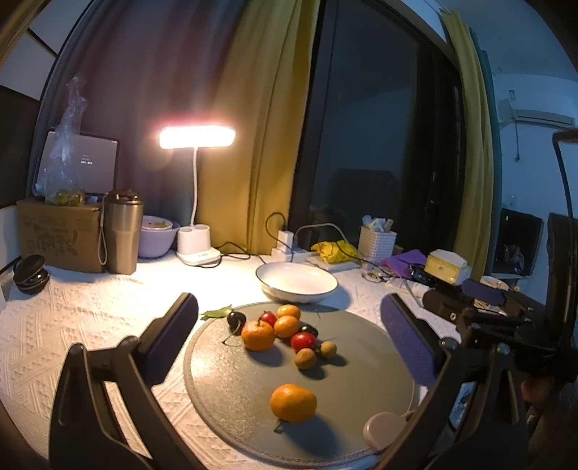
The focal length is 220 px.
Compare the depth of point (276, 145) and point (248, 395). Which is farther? Point (276, 145)
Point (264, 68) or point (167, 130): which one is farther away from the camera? Point (264, 68)
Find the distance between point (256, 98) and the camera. Approximately 478 mm
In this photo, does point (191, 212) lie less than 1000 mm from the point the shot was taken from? Yes
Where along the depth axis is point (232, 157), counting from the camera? Approximately 527 mm
